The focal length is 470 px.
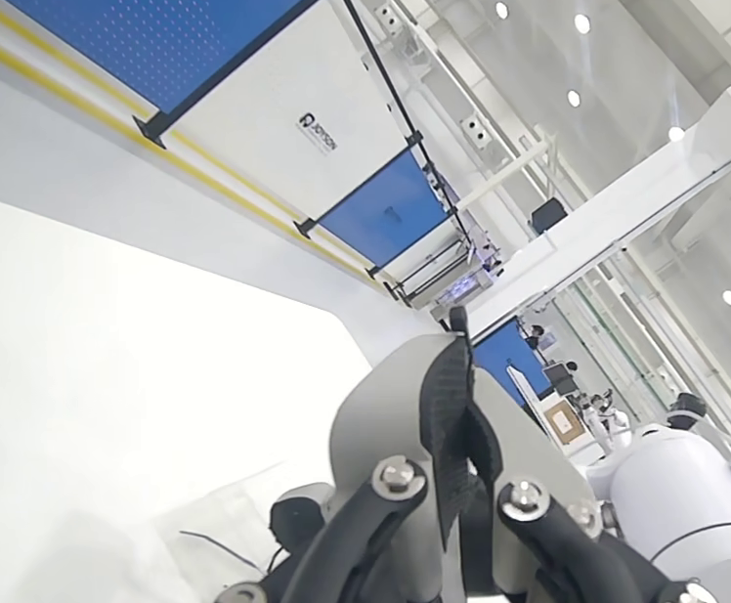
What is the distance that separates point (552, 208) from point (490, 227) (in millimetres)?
857

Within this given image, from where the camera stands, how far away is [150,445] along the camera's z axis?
0.339 meters

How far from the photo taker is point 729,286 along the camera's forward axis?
4.545 metres

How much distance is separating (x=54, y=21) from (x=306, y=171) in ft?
5.110

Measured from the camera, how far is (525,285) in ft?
15.200

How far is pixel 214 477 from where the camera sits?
0.364m

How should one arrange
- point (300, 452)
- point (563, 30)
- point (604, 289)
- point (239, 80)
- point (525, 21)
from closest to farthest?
point (300, 452)
point (239, 80)
point (563, 30)
point (525, 21)
point (604, 289)

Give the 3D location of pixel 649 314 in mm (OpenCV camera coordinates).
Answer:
(3572, 108, 5421)

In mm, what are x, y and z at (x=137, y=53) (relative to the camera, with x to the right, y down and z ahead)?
(-895, -976, 2159)

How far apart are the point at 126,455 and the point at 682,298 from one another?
628.6cm

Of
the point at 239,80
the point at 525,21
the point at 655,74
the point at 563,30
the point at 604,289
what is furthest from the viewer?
the point at 604,289

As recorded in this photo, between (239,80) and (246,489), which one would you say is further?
(239,80)

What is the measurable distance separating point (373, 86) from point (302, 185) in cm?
77.8

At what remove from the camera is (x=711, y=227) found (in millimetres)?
4430

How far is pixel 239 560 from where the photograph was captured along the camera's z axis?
12.78 inches

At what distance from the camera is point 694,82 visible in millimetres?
3726

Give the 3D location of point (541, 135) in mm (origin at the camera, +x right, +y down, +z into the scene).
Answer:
(2043, -1959, 5463)

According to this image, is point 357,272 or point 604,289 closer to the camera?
point 357,272

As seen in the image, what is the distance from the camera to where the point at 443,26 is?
600.3 centimetres

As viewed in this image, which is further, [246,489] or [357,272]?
[357,272]

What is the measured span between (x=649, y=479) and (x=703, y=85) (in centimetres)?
475.7

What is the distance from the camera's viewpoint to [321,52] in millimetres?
2641

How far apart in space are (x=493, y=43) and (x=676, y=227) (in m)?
3.084
